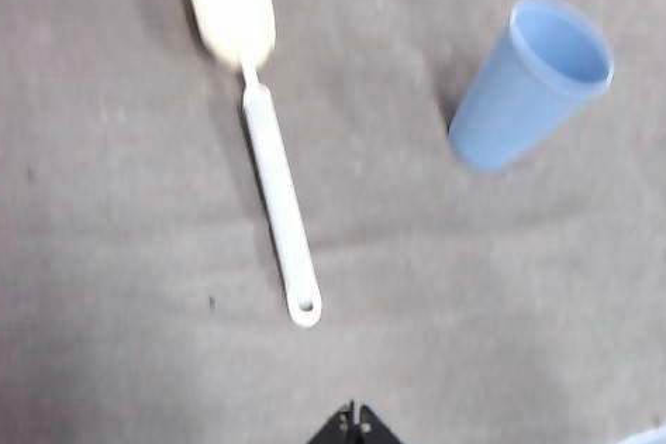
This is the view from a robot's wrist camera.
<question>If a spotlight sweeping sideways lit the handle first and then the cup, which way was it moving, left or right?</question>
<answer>Right</answer>
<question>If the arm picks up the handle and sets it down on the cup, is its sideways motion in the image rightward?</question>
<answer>Yes</answer>
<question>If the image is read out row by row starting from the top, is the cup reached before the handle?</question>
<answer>Yes</answer>
